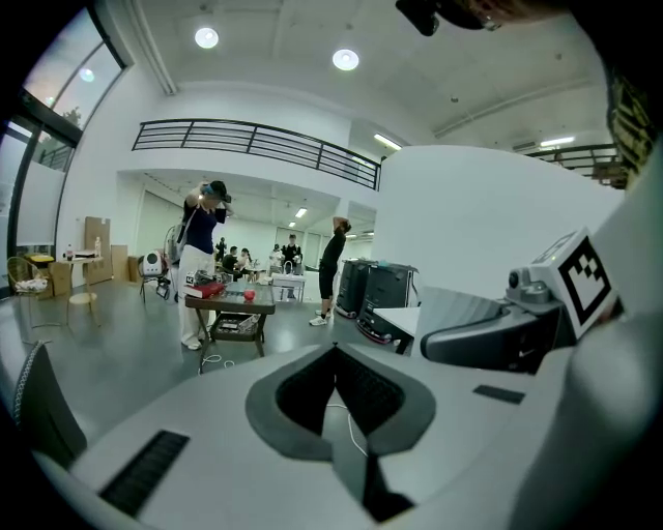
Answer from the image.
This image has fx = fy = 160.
Question: Need depth of the surface at [242, 160] from the camera. Round it.
Answer: 8 feet

Question: Based on this photo, what's the distance between the surface at [303, 185] and the surface at [400, 256]? Round it.
Answer: 8 feet

Question: Which of these two is further from the camera: the surface at [416, 178], the surface at [362, 197]?
Answer: the surface at [362, 197]

